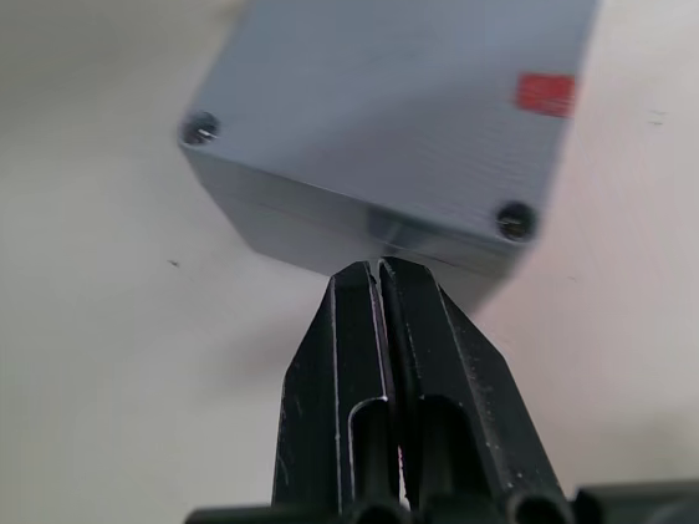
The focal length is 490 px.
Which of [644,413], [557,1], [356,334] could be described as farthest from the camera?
[644,413]

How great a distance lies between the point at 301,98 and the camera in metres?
0.094

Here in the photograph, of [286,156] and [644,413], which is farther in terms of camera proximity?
[644,413]

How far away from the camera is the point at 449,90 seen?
0.093 metres

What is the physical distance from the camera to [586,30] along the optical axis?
0.097 meters

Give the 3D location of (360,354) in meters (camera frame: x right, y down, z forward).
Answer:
(0.002, 0.014, 0.072)

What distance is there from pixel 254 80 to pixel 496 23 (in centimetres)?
5.0

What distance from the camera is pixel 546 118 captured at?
0.090 meters

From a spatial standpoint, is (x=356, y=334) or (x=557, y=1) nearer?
(x=356, y=334)

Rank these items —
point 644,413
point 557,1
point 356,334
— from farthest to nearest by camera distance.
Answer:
point 644,413 > point 557,1 > point 356,334

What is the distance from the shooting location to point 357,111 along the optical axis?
9.2cm

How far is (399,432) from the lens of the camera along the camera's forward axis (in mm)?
65

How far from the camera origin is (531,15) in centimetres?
9.8

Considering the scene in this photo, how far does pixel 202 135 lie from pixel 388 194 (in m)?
0.038

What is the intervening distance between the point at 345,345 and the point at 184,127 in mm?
54

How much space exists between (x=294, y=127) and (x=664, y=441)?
0.119m

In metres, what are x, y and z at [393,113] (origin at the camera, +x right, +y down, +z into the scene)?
(0.008, -0.028, 0.091)

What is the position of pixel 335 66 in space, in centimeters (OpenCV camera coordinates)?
(-0.3, -3.8, 9.5)

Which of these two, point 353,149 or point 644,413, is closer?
point 353,149

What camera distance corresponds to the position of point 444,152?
0.290 ft

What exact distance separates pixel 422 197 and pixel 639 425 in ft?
0.298

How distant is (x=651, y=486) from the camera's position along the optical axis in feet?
0.167
